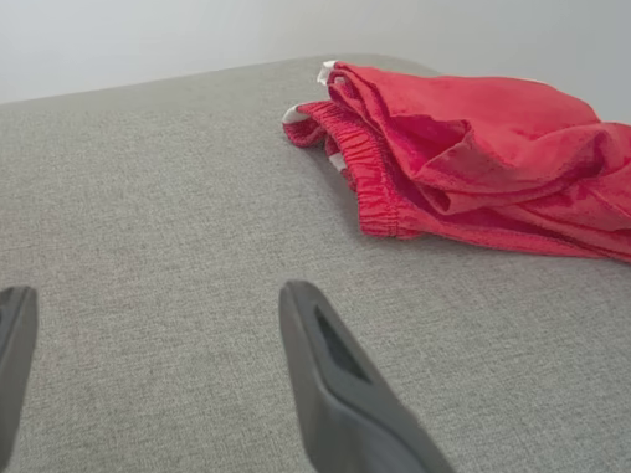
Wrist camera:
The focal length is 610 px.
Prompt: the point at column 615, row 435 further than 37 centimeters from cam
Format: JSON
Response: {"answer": false}

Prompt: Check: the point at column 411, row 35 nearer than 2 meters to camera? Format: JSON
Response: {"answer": true}

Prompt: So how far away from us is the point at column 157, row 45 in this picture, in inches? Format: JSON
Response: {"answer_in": 25.4}

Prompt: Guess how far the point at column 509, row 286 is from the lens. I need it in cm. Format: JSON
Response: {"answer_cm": 27.9}

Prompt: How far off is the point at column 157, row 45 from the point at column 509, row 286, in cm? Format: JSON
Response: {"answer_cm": 49.8}

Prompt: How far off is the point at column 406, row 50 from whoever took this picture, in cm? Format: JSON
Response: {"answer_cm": 75.6}

